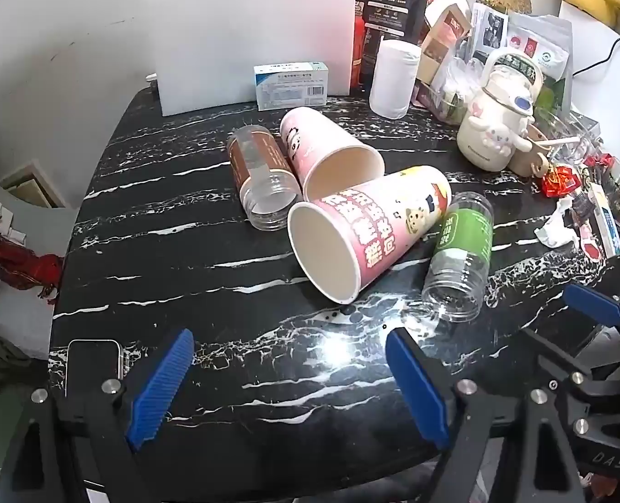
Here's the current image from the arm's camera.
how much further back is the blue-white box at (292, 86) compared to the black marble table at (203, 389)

20.3 centimeters

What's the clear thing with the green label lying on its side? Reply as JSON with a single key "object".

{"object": "plastic bottle"}

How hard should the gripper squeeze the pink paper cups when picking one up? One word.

Gently

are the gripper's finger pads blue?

Yes, they're blue.

